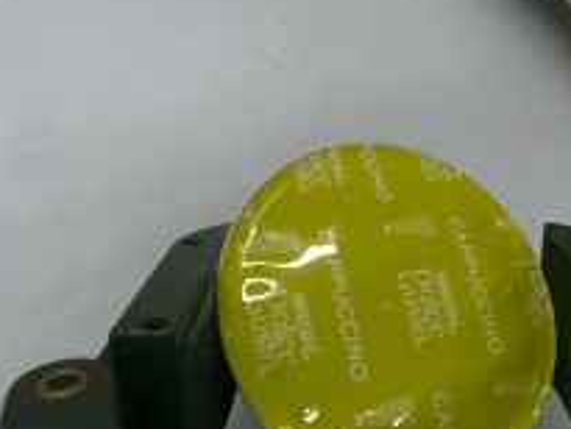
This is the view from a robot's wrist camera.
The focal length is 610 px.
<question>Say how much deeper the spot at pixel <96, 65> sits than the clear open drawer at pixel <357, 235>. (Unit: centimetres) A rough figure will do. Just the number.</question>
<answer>Not in the image.</answer>
<question>Depth of the yellow-lidded coffee capsule at pixel <394, 316> from the viewer, in centimetres? A rough figure will do. Just the number.</question>
<answer>8</answer>
<question>The spot at pixel <441, 346> — depth, in centimetres? A rough figure will do. Just the number.</question>
<answer>8</answer>
